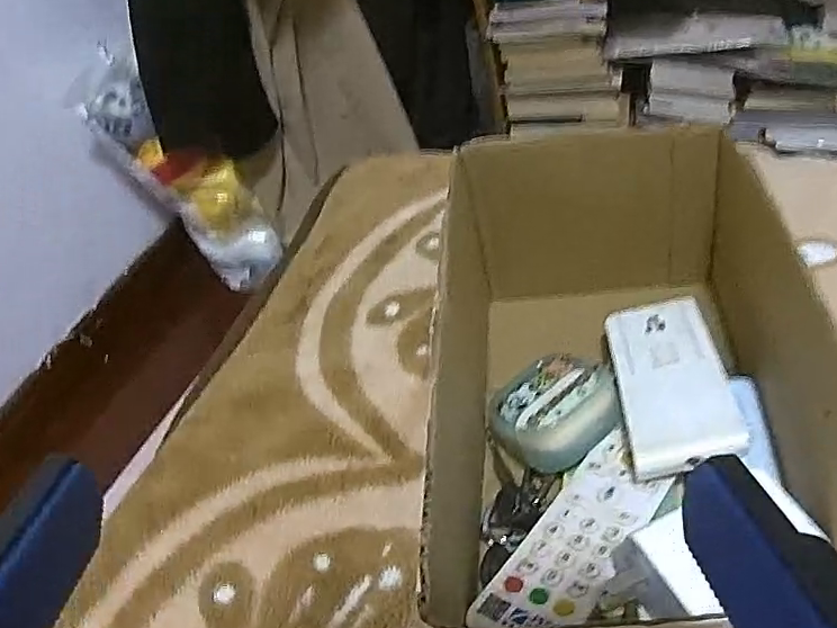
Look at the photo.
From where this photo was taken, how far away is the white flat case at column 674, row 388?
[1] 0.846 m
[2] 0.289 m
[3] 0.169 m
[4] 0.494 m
2
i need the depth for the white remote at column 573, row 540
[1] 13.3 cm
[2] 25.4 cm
2
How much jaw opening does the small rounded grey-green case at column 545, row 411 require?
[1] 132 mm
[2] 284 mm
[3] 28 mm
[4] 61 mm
4
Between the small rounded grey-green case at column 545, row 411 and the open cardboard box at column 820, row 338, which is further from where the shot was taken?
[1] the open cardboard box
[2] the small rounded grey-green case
2
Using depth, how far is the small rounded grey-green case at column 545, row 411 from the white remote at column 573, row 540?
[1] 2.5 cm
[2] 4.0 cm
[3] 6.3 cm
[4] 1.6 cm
3
